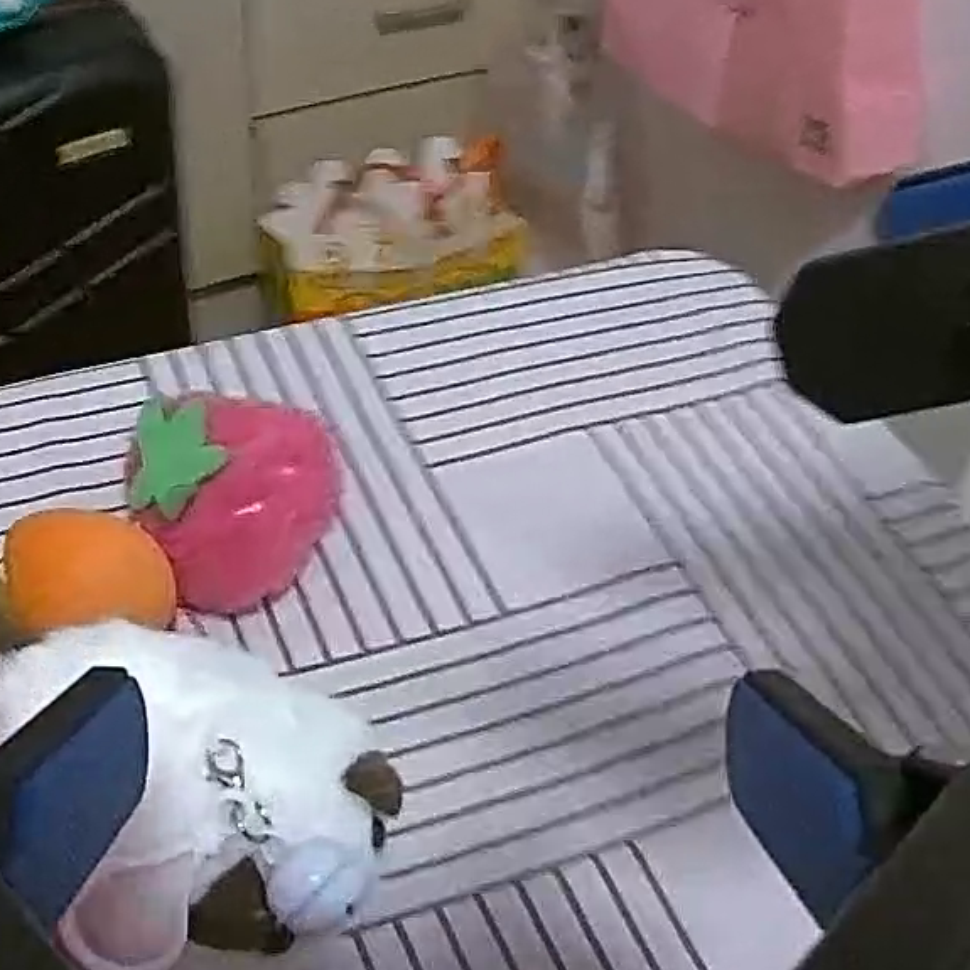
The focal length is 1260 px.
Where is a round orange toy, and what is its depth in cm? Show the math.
Position in the image: (88, 572)
Edge pixels: (2, 573), (172, 566)
Size in the image = sqrt((172 - 2)**2 + (573 - 566)**2) = 170 px
Real size ~ 4.2 cm
Depth = focal length * real size / size in the image = 1260 * 4.2 / 170 = 31.1 cm
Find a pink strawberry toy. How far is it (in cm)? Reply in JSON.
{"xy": [248, 505], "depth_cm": 31.4}
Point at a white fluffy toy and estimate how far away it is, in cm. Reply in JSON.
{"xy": [223, 792], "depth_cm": 21.8}
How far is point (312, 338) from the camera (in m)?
0.415
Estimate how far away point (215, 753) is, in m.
0.222
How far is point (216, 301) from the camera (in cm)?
126.8
